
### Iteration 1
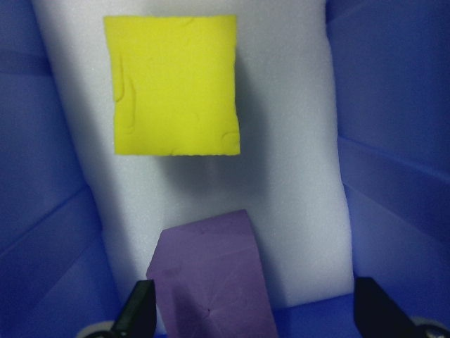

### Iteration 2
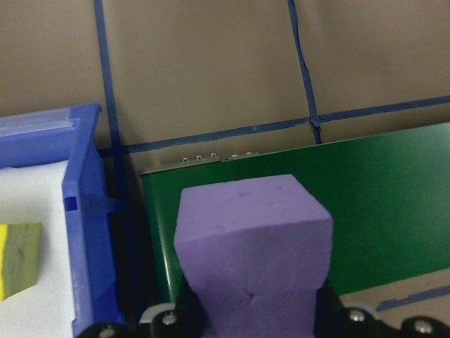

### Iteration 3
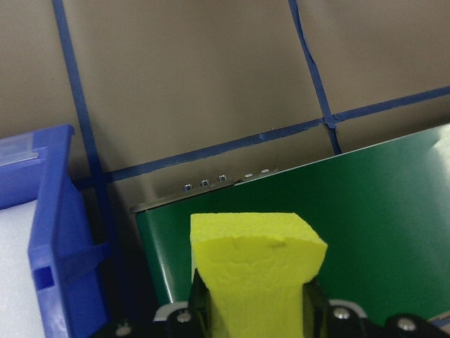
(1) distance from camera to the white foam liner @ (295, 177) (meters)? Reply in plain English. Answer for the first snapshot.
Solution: Measured from the camera, the white foam liner @ (295, 177) is 0.220m away.

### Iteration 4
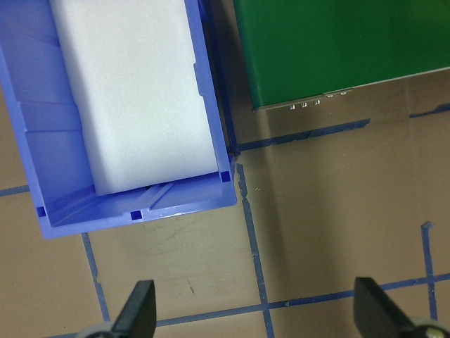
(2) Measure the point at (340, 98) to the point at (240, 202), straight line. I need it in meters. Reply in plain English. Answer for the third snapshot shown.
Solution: The point at (240, 202) lies at a distance from the point at (340, 98) of about 0.183m.
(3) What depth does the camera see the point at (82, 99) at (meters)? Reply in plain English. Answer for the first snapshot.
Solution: From the lens, the point at (82, 99) is about 0.202m away.
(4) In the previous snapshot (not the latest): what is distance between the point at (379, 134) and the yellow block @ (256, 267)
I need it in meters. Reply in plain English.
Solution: The distance from the point at (379, 134) to the yellow block @ (256, 267) is 0.283m.
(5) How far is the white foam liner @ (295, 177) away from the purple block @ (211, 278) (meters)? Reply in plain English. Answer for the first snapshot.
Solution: The actual distance between the white foam liner @ (295, 177) and the purple block @ (211, 278) is close to 0.091m.
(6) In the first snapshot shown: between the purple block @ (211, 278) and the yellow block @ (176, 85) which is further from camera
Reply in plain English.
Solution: Seen from the camera, of the purple block @ (211, 278) and the yellow block @ (176, 85) the further one is the purple block.
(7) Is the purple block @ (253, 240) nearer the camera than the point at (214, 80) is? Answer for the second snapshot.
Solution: yes
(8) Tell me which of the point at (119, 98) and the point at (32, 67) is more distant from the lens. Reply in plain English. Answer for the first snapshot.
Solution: For the point at (119, 98) versus the point at (32, 67), the deeper object is the point at (32, 67).
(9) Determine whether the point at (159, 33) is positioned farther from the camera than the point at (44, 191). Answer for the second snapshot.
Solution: yes
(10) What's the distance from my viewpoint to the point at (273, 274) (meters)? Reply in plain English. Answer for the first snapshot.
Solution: The point at (273, 274) appears at a camera distance of 0.234m.
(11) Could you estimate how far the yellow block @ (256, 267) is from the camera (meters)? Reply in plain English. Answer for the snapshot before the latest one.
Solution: Relative to the camera, the yellow block @ (256, 267) sits at a depth of 0.131m.
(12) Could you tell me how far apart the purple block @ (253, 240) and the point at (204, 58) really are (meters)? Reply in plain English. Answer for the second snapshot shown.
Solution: Between the purple block @ (253, 240) and the point at (204, 58), the distance is 0.329m.
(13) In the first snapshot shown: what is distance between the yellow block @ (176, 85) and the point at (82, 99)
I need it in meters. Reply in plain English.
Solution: The straight-line distance between the yellow block @ (176, 85) and the point at (82, 99) is 0.088m.
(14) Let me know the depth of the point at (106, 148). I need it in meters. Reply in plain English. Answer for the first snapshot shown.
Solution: The depth of the point at (106, 148) is 0.209m.
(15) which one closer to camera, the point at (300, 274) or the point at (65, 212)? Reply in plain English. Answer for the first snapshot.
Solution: In the comparison between the point at (300, 274) and the point at (65, 212), the closer to the camera is the point at (65, 212).
